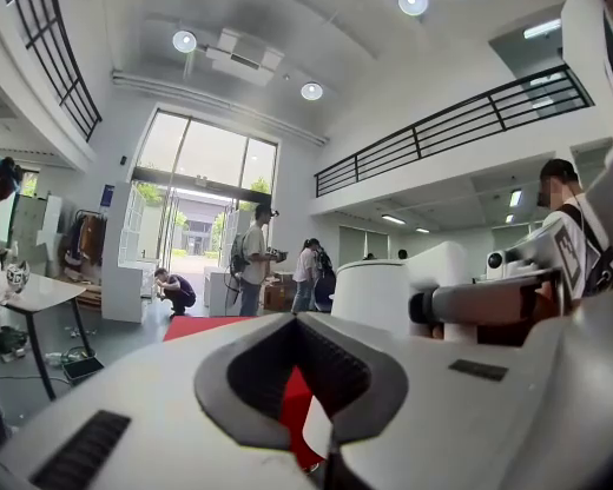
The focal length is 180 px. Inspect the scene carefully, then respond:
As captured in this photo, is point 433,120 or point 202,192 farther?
point 202,192

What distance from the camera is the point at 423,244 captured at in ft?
22.573

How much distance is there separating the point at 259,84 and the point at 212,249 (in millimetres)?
4187

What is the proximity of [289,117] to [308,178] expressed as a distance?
6.274 feet

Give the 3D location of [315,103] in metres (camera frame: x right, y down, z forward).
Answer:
(0.354, -4.127, 4.285)

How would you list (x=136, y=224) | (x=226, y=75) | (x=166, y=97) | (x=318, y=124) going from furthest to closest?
(x=318, y=124), (x=226, y=75), (x=166, y=97), (x=136, y=224)

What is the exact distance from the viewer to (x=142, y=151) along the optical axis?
2.641 metres

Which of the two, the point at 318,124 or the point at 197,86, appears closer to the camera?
the point at 197,86

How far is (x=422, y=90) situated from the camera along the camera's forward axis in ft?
8.606

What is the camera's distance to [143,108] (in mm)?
2316

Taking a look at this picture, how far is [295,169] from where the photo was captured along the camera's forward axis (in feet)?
15.853

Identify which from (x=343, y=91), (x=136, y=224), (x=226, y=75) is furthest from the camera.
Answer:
(x=343, y=91)

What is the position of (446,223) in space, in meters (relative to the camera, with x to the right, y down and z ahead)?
(5.214, -0.701, 5.801)

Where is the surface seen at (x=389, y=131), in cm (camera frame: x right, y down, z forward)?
(191.7, -248.1, 337.1)

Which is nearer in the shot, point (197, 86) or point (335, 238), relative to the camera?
point (197, 86)

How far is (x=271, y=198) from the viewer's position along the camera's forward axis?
4598 mm

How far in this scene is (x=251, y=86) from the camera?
11.531 ft

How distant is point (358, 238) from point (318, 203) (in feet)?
7.867

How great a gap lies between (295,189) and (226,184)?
188.3cm

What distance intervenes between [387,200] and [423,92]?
2.645m

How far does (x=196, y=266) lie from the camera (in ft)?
12.371

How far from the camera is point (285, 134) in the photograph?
15.107 feet

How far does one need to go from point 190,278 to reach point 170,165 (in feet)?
8.901
